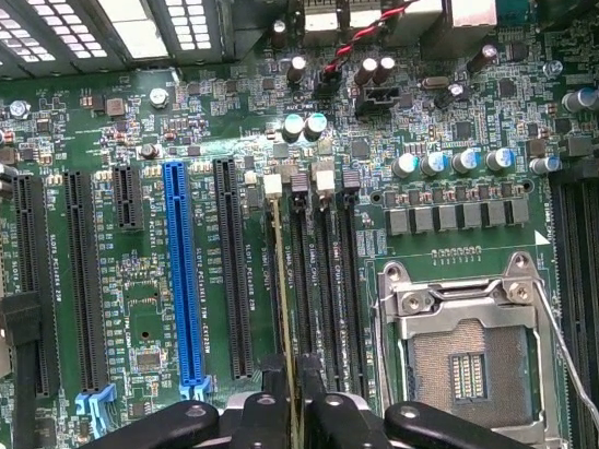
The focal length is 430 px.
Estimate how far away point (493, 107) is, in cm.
18.7
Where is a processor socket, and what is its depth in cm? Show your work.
Position in the image: (465, 362)
Edge pixels: (377, 363), (553, 351)
Span in the image = √((553 − 377)² + (363 − 351)²) = 176 px
Actual span ≈ 7.8 cm
Distance from the camera = focal length × actual span ÷ span in the image = 430 × 7.8 ÷ 176 = 19.1 cm
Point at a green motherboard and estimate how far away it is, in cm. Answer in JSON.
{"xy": [147, 300], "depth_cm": 18.3}
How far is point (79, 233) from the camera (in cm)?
17.8
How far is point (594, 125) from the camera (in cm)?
18.9
